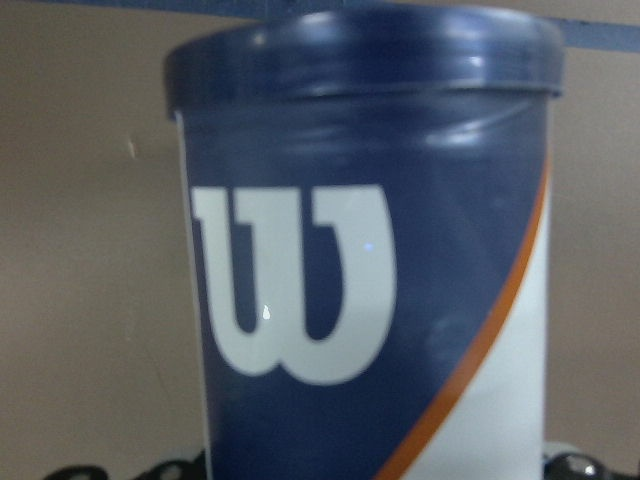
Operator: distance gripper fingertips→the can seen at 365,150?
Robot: 90 millimetres
